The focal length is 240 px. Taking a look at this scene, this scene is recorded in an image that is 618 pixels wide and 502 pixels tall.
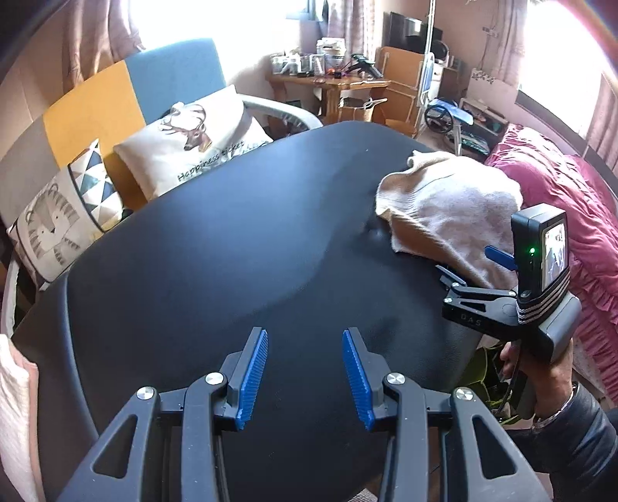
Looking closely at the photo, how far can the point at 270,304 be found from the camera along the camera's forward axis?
0.279 metres

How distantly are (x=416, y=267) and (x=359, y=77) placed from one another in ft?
4.350

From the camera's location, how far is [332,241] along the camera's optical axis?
0.337 meters

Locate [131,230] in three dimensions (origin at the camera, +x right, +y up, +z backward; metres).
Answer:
(-0.323, 0.063, -0.350)

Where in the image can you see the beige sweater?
[451, 208]

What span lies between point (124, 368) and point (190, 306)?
13.1cm

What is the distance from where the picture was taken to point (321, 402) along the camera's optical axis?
8.44 inches

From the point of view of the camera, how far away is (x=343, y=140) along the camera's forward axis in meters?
0.530

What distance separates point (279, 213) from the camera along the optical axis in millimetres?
369

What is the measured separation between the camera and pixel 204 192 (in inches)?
15.91

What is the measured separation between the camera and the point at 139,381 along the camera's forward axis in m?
0.209

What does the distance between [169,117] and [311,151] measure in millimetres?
590

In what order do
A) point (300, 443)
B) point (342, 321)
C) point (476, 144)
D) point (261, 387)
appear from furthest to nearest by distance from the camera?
point (476, 144), point (342, 321), point (261, 387), point (300, 443)

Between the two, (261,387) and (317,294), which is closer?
(261,387)

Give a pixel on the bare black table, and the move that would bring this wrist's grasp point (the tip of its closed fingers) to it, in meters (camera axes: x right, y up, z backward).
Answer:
(232,251), offset (-0.104, 0.053, -0.193)

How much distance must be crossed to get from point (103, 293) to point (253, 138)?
0.787 m

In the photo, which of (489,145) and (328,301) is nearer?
(328,301)

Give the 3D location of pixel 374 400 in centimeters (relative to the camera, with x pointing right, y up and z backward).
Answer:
(2.3, -4.6, -6.9)

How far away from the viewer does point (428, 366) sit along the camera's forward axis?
0.766 feet
